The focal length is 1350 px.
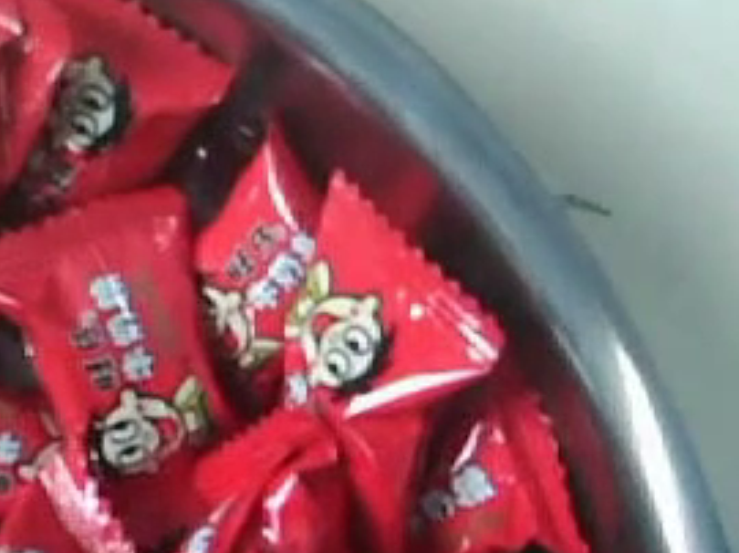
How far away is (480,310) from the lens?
0.149 meters

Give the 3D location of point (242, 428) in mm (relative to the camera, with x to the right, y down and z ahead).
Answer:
(-16, 19, 170)

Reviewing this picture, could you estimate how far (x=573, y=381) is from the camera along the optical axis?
0.147 meters

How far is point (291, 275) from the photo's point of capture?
163 mm

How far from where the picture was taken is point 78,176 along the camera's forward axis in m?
0.168

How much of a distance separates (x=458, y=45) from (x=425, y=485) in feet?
0.205

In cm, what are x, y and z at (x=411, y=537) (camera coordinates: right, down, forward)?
(0.5, 3.2, 16.4)

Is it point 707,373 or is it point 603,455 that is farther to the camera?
point 707,373

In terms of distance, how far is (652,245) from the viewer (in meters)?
0.185

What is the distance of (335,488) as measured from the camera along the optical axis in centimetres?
15.5

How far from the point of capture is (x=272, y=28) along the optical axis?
152 millimetres

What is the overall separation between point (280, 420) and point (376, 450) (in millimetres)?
12

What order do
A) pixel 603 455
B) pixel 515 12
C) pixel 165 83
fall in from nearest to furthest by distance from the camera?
pixel 603 455, pixel 165 83, pixel 515 12

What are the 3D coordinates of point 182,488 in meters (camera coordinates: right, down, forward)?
(-0.023, 0.026, 0.166)

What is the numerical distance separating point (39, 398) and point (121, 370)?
0.051 feet

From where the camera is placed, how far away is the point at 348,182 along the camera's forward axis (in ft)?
0.529

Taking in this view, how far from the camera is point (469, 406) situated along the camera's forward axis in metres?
0.159

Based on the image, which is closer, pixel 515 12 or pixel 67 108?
pixel 67 108

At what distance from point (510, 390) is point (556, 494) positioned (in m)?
0.013

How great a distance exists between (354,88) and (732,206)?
61 millimetres

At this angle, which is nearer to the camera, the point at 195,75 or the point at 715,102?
the point at 195,75

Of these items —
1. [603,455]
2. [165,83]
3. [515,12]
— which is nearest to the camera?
[603,455]

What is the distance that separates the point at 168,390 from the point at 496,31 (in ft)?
0.221
